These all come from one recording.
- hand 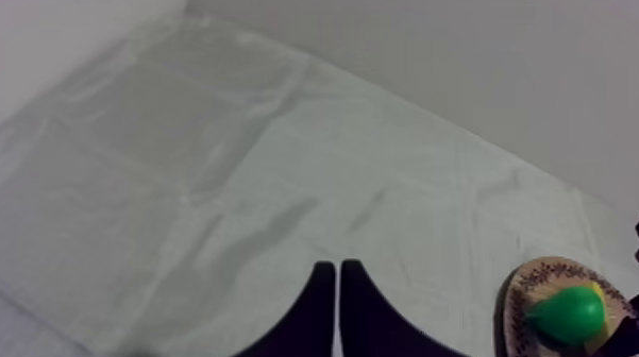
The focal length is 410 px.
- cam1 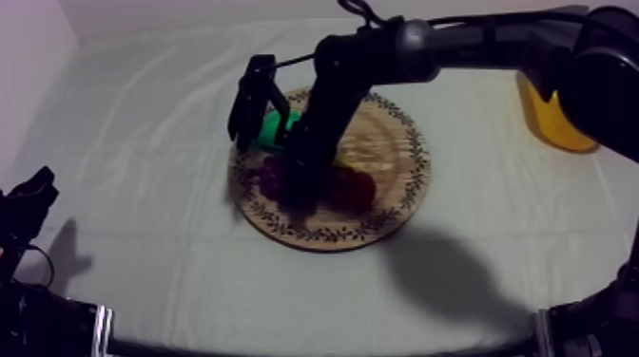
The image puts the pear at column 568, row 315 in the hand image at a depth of 33 cm.
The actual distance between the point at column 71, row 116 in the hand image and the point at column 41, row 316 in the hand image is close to 25 cm.
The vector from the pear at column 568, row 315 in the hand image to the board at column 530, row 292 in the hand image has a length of 7 cm.
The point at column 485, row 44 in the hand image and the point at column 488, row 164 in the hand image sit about 19 cm from each other.
